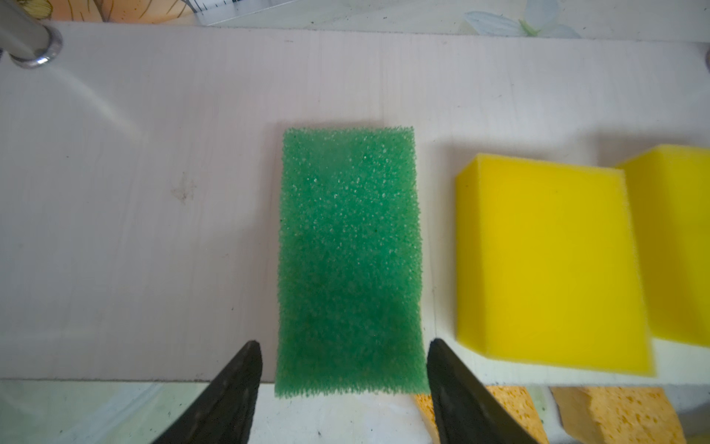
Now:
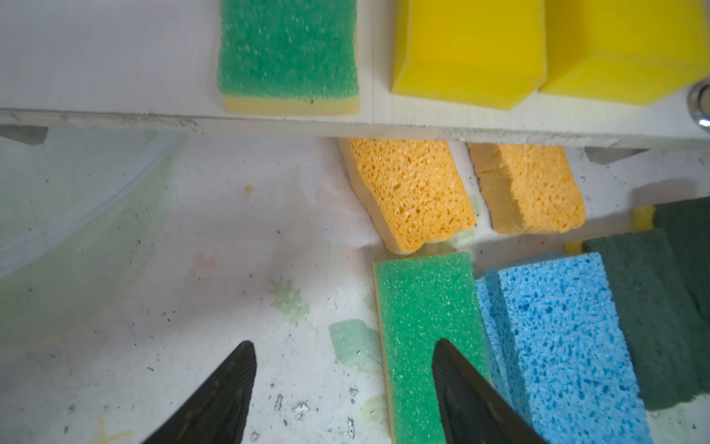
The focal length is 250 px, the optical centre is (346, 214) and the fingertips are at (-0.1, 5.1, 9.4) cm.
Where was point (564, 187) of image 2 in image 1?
[655, 406]
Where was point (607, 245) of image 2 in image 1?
out of view
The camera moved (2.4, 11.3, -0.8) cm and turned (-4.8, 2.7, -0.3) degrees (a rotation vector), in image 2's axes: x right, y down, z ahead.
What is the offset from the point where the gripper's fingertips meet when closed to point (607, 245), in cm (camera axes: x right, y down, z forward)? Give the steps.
In image 1: out of view, so can't triangulate
Depth by eye ≈ 18.2 cm
Right of the camera = (x - centre x) × depth / focal length = (607 - 346) × 18.2 / 250 = 19.0 cm
Down from the camera = (y - centre y) × depth / focal length = (245 - 214) × 18.2 / 250 = 2.3 cm
From the fingertips = (right, down, depth) - fingertips = (19.0, 2.3, 18.2) - (-0.1, 5.1, 9.4) = (19.1, -2.8, 8.8) cm
Between the fingers? no
